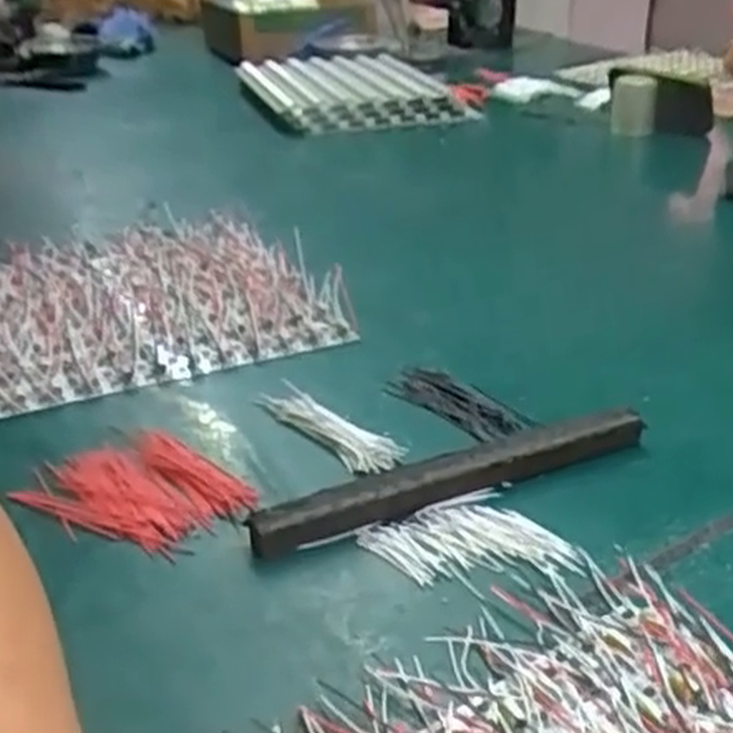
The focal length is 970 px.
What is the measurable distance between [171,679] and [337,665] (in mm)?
69

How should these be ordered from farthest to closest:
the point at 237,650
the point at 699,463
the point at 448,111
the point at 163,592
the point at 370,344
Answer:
the point at 448,111 → the point at 370,344 → the point at 699,463 → the point at 163,592 → the point at 237,650

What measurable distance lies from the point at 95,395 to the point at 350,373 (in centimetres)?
16.9

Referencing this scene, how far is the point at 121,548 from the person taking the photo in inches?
19.43

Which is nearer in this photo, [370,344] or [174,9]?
[370,344]

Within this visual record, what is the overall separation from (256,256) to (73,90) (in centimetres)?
95.4

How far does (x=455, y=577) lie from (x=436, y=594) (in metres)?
0.015

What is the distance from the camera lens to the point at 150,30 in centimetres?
208.6

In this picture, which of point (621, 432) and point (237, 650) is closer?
point (237, 650)

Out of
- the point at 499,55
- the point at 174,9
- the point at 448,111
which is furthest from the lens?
the point at 174,9

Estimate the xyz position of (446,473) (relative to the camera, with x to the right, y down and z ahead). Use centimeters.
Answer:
(4.3, 5.8, 51.8)

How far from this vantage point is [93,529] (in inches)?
19.97

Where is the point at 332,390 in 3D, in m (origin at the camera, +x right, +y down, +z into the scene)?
(-0.022, 0.017, 0.649)

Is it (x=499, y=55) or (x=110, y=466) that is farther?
(x=499, y=55)

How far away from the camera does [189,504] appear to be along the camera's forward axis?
20.55 inches

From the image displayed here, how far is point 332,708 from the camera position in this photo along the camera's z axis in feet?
1.249

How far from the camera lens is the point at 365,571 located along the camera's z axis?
47.0 centimetres

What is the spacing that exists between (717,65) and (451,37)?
2.041 feet

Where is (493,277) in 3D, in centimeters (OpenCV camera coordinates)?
(15.5, -10.5, 118.9)

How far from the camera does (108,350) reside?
69.9cm

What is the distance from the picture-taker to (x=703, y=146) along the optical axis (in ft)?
4.444

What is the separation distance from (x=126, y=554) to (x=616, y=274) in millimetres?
795

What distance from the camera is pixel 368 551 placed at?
0.482 metres
